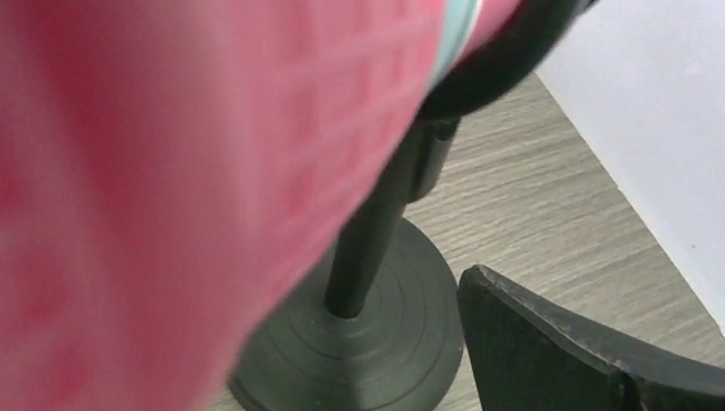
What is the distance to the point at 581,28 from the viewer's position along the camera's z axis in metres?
0.351

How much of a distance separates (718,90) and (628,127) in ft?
0.171

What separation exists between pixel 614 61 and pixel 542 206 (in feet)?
0.338

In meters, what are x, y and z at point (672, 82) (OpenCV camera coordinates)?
(0.162, -0.065, 0.306)

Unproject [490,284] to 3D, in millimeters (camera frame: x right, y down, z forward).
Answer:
(29, 18, 130)

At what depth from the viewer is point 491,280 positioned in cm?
13.0

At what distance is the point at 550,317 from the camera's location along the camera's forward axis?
0.347 ft

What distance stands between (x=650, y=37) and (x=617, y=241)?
0.111 meters

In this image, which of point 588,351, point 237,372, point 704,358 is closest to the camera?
point 588,351

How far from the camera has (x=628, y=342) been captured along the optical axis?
96 mm

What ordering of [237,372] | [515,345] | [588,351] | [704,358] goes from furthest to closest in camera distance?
[704,358] → [237,372] → [515,345] → [588,351]

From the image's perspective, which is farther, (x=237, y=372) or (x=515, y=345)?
(x=237, y=372)

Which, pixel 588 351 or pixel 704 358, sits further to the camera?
pixel 704 358

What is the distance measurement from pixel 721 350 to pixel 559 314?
22.6cm

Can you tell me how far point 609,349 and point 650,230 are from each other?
0.811 feet

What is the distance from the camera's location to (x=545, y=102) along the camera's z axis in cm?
34.4

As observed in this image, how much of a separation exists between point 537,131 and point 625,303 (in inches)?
4.18

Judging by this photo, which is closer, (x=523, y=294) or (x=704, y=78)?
(x=523, y=294)

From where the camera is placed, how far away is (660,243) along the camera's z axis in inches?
12.12

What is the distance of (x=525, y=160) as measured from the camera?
1.041ft

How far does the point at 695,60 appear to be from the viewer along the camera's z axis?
29.3cm

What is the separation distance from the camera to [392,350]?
23.0 centimetres

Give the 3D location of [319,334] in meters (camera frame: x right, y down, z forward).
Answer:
(-0.018, 0.053, 0.227)
